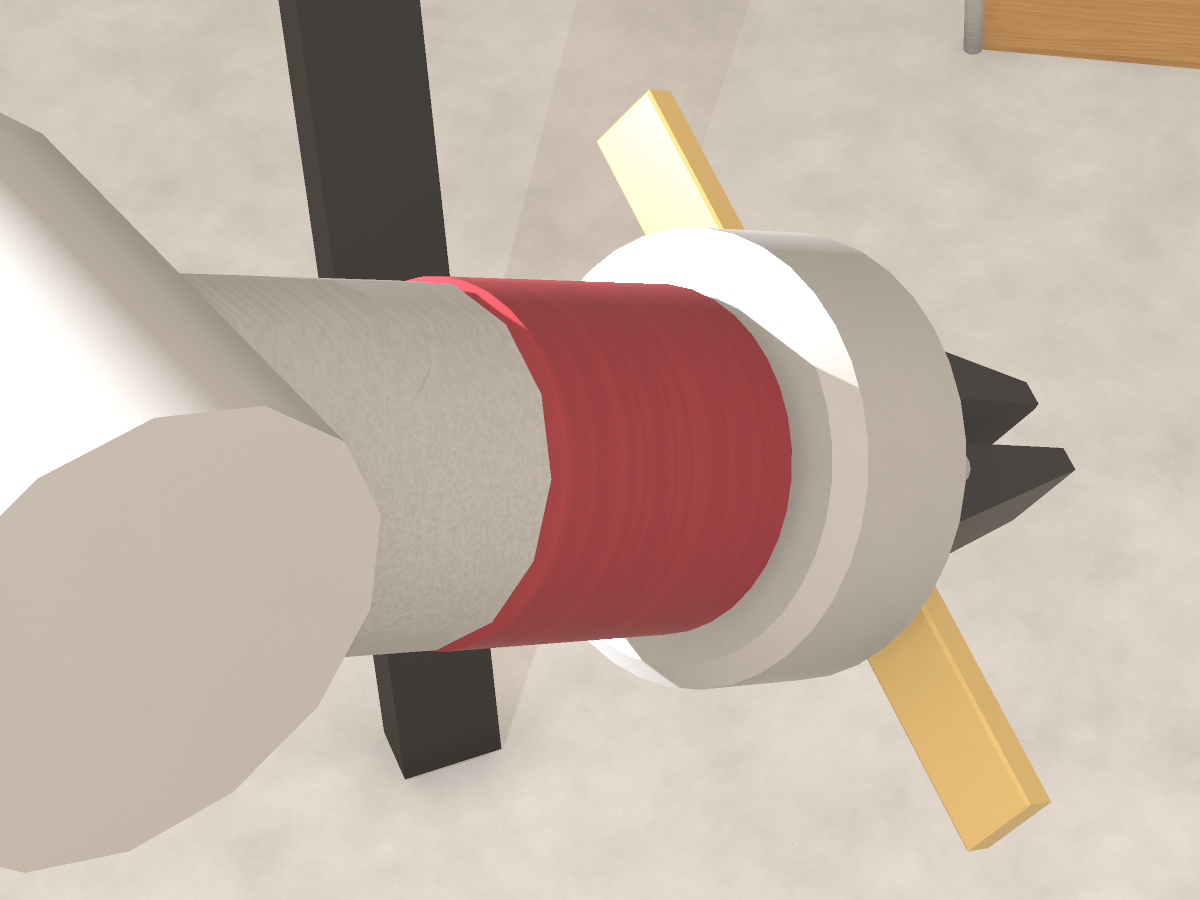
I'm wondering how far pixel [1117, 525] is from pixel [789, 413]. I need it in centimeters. approximately 156.3cm
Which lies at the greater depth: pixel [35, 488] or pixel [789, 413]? pixel [789, 413]
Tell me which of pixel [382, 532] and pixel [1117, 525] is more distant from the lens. pixel [1117, 525]
